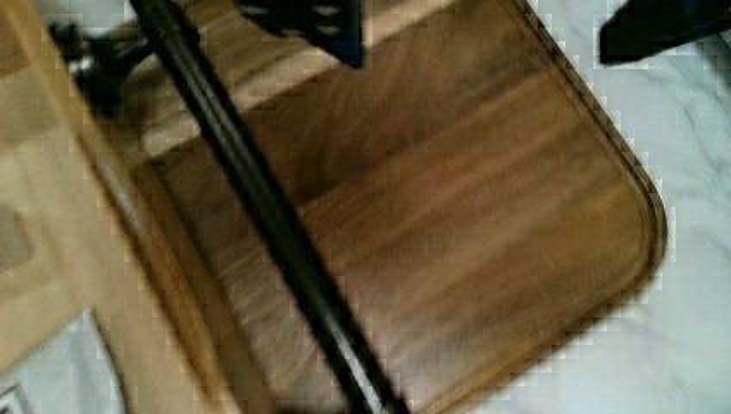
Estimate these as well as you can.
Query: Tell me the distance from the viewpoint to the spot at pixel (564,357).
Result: The spot at pixel (564,357) is at a depth of 32.4 cm.
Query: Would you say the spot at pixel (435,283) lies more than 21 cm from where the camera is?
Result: yes
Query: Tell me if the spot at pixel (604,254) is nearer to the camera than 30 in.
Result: yes
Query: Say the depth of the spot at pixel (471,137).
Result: The range from the camera to the spot at pixel (471,137) is 34.7 cm.
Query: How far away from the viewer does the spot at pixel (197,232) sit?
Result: The spot at pixel (197,232) is at a depth of 32.4 cm.
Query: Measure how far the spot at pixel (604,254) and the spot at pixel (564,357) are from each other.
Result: Straight-line distance, the spot at pixel (604,254) to the spot at pixel (564,357): 6.8 cm.
